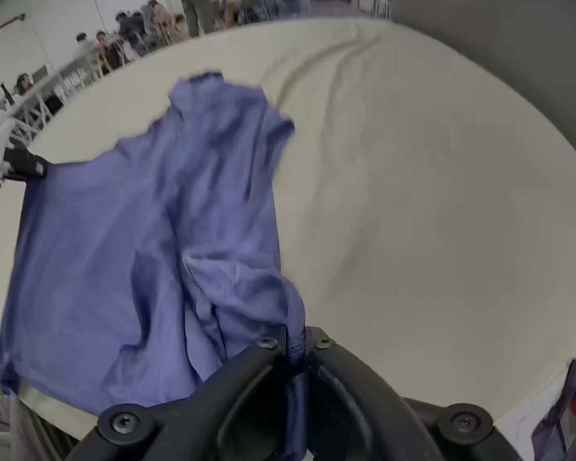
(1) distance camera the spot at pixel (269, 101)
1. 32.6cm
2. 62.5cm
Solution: 1
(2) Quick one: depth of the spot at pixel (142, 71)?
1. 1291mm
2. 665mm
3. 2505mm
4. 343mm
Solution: 2
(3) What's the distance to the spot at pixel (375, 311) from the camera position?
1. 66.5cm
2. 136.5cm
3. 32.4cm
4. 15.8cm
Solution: 4
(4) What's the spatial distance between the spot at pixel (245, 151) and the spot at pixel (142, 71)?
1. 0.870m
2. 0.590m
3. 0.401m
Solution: 1
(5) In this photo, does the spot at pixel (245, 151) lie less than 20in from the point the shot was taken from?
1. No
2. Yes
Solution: 2
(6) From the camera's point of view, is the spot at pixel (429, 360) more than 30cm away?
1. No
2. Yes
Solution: 1
